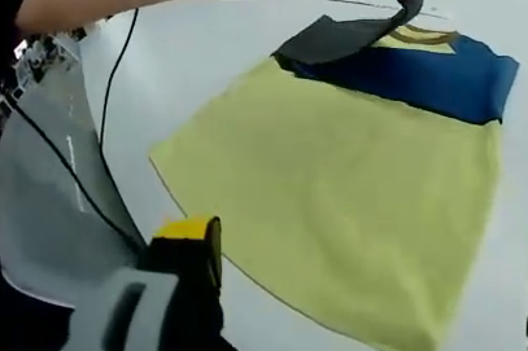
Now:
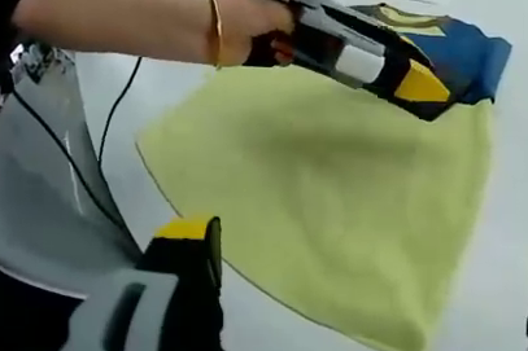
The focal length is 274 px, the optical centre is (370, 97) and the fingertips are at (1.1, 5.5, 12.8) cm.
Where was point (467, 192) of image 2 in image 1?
[475, 206]
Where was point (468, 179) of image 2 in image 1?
[476, 195]
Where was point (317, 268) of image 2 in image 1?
[329, 276]
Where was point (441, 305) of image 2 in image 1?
[452, 313]
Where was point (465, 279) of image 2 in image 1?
[473, 289]
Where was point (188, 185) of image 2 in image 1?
[202, 195]
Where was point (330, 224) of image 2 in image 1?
[342, 234]
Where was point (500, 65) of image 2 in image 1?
[507, 84]
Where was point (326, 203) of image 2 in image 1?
[338, 214]
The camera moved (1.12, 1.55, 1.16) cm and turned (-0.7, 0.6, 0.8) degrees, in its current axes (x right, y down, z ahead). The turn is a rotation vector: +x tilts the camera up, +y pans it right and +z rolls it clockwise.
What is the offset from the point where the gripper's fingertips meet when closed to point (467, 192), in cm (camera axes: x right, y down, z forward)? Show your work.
Match in image 1: (475, 206)
Lens distortion: too large to triangulate
Depth by eye ~ 19.5 cm
Right of the camera ~ 7.5 cm
Down from the camera ~ 7.4 cm
Offset = (right, down, depth) - fingertips = (7.5, 7.4, 19.5) - (1.1, 5.5, 12.8) = (6.4, 1.9, 6.7) cm
Is that point where the fingertips would close? no
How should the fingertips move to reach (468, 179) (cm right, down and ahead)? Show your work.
Match in image 1: (476, 195)
Lens distortion: too large to triangulate
Depth by eye ~ 20.4 cm
Right of the camera ~ 7.9 cm
Down from the camera ~ 6.6 cm
Offset = (right, down, depth) - fingertips = (7.9, 6.6, 20.4) - (1.1, 5.5, 12.8) = (6.8, 1.1, 7.6) cm
Is that point where the fingertips would close? no
